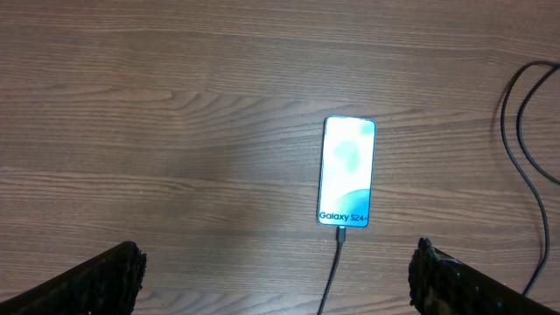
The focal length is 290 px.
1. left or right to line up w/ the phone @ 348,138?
right
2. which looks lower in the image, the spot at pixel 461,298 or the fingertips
the spot at pixel 461,298
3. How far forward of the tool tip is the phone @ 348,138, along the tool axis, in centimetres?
approx. 31.3 centimetres
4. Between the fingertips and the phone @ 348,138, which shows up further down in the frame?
the fingertips
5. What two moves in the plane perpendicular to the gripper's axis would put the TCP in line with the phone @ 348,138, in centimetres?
right by 9.8 centimetres; down by 8.4 centimetres
